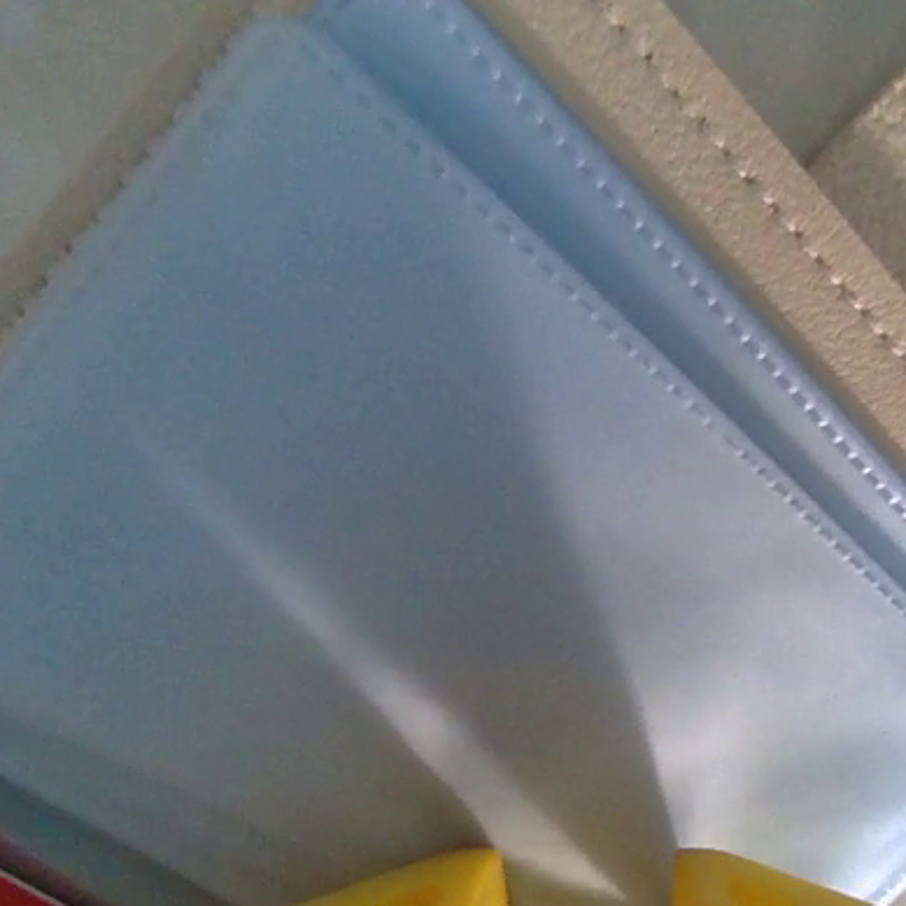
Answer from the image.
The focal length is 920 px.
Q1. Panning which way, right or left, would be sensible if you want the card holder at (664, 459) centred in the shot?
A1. right

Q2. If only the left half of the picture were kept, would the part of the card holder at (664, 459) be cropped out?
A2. yes

